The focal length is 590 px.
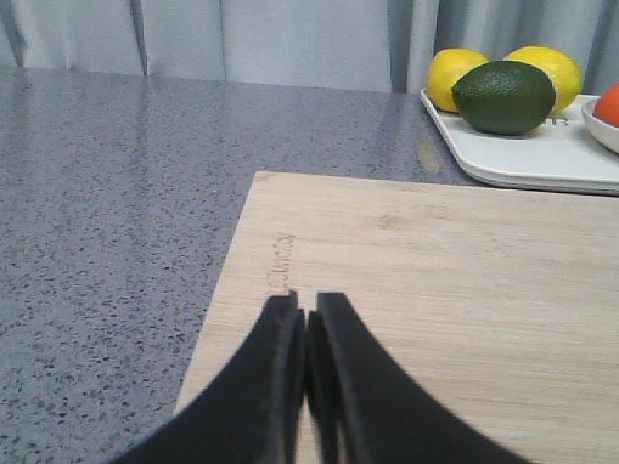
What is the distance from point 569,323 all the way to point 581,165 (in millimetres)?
265

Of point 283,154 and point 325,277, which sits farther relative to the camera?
point 283,154

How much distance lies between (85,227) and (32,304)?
7.5 centimetres

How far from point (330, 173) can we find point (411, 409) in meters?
0.361

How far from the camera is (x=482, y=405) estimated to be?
0.204 m

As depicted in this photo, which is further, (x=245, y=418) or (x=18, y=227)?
(x=18, y=227)

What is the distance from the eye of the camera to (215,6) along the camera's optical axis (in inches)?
24.74

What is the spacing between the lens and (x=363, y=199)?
13.84 inches

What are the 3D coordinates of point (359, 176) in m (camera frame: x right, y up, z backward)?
(0.036, 0.040, -0.430)

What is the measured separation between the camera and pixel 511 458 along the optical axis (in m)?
0.067

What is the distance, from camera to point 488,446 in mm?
70

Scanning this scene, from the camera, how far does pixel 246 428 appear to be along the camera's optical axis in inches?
2.87

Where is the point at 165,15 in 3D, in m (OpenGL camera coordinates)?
(-0.154, 0.233, -0.629)

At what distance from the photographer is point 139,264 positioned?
11.91 inches

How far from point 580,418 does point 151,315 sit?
17.2 centimetres

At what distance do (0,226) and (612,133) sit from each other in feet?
1.455

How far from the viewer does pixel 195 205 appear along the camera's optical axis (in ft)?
1.208

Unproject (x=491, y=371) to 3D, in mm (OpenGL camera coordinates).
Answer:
(66, -50, -221)

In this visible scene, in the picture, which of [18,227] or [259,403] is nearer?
[259,403]

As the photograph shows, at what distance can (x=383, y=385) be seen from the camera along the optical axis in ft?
0.279

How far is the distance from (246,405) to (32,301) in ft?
0.727

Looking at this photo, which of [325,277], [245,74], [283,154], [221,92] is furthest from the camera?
[245,74]

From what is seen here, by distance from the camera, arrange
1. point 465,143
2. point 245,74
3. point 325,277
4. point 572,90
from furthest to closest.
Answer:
point 245,74 → point 572,90 → point 465,143 → point 325,277
